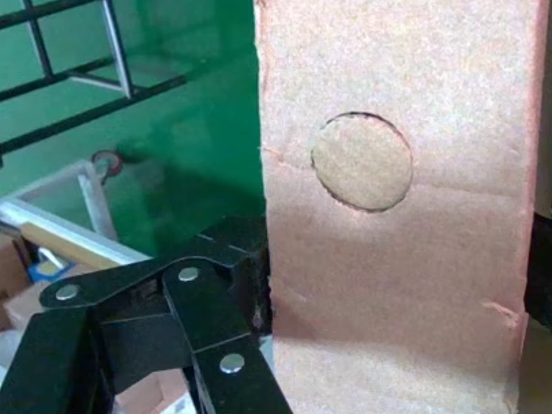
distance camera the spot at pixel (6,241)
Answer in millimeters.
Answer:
About 1565 millimeters
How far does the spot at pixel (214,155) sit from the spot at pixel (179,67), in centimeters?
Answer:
About 25.8 centimeters
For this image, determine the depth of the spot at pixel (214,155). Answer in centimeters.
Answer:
About 166.7 centimeters
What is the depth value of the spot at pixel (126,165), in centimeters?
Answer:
About 196.4 centimeters
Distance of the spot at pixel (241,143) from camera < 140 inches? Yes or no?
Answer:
Yes
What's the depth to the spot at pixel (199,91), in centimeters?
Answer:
About 156.3 centimeters
